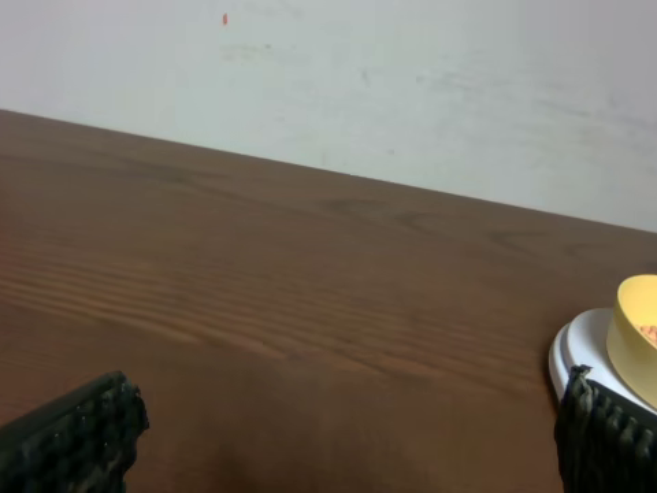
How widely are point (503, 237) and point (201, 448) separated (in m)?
0.409

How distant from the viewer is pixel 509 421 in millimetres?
296

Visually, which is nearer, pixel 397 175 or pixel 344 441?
pixel 344 441

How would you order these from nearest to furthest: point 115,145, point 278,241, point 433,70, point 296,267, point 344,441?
point 344,441 < point 296,267 < point 278,241 < point 433,70 < point 115,145

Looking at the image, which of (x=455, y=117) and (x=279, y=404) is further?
(x=455, y=117)

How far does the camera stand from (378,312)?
1.223 ft

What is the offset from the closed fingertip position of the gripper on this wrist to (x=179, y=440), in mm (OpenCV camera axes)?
(-88, 76, 160)

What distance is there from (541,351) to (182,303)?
0.962ft

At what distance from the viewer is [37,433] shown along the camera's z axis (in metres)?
0.071

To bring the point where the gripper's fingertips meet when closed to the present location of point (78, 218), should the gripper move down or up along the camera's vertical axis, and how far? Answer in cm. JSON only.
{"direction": "up", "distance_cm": 6.0}

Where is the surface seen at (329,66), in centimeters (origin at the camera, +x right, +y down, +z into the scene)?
(0.1, -22.1, 54.7)

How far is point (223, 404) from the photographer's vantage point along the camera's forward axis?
0.913 ft

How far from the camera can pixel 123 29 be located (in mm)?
558

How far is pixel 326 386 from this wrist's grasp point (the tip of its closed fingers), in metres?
0.215

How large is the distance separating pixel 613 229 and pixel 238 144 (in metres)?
0.530

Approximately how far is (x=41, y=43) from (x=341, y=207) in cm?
43.6

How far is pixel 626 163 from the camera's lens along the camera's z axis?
1.833 feet

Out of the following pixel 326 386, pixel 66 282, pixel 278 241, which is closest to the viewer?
pixel 326 386

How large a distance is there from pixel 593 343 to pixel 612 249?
0.280 m

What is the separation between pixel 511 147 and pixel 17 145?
0.604m

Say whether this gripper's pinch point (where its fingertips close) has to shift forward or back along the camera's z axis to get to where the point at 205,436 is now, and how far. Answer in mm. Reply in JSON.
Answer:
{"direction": "forward", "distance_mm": 164}

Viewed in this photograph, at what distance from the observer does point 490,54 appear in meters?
0.516

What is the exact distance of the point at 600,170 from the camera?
568 millimetres

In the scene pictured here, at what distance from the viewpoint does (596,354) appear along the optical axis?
310mm

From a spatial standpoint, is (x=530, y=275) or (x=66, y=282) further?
(x=530, y=275)

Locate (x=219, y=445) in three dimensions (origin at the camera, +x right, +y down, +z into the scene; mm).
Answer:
(-62, 113, 255)

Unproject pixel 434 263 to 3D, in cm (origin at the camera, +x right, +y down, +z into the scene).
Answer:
(10.9, 1.8, 45.0)
